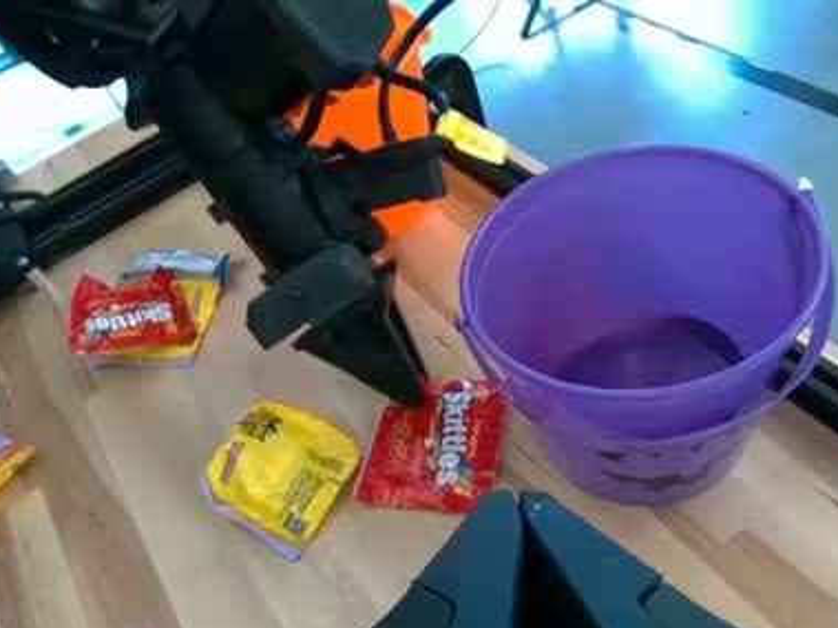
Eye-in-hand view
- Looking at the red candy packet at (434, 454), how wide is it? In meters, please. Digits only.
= 0.073
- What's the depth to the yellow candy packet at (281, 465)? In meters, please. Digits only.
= 0.393
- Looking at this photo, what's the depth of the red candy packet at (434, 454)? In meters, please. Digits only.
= 0.389
